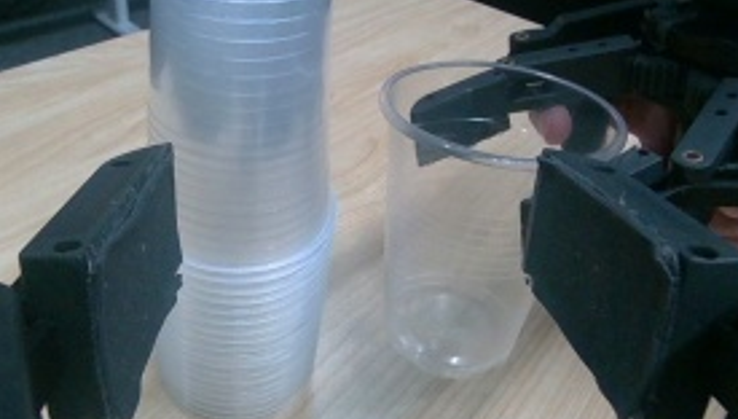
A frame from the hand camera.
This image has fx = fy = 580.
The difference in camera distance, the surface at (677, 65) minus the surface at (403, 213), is 1.1 inches.
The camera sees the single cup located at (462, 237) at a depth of 6.9 inches.
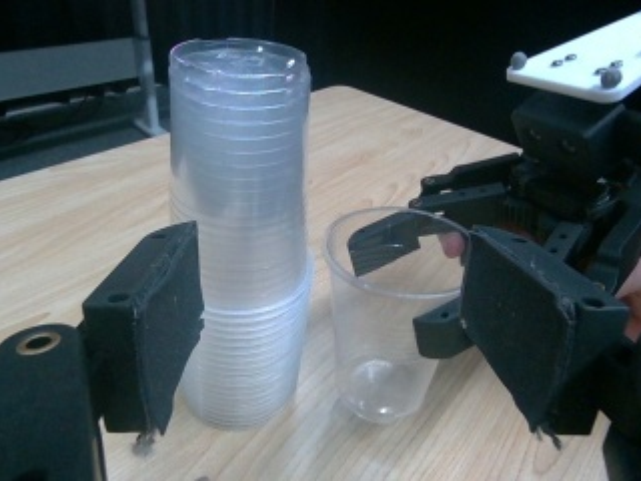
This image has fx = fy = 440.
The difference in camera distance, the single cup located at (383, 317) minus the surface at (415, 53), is -43.7 inches.
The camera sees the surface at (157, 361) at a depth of 2.9 inches.
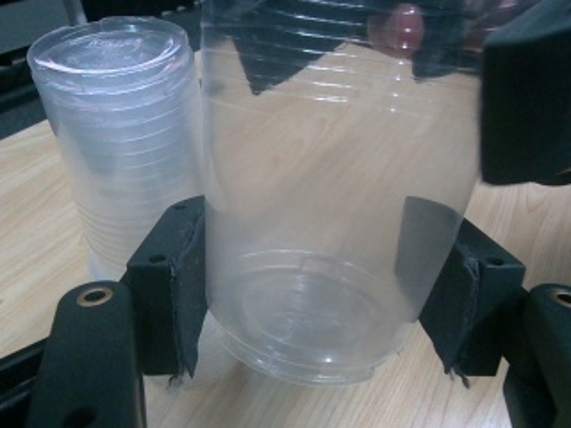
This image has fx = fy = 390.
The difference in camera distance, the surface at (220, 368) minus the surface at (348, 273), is 5.6 inches.
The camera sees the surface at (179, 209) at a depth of 3.9 inches.
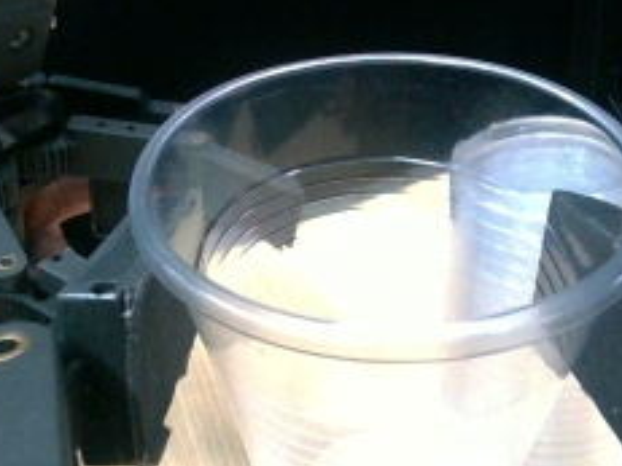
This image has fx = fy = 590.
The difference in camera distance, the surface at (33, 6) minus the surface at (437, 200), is 3.0 inches.
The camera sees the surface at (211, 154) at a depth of 3.2 inches.
